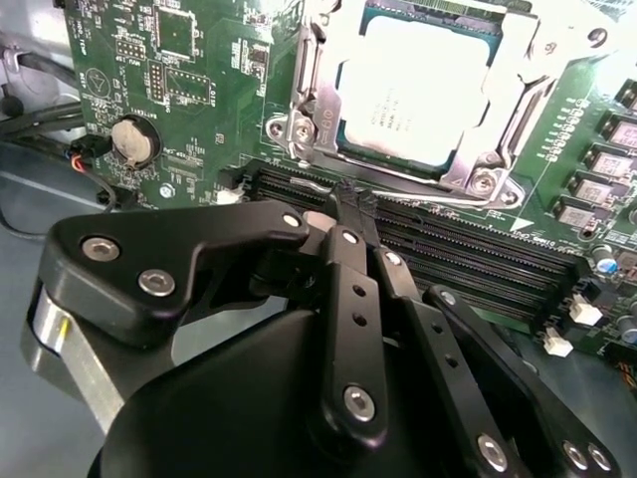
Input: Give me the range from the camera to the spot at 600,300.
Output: 14 cm
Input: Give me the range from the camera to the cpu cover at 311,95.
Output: 14 cm
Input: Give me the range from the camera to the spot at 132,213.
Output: 8 cm
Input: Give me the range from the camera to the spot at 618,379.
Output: 17 cm
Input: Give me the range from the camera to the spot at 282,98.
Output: 15 cm
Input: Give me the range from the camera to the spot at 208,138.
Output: 17 cm
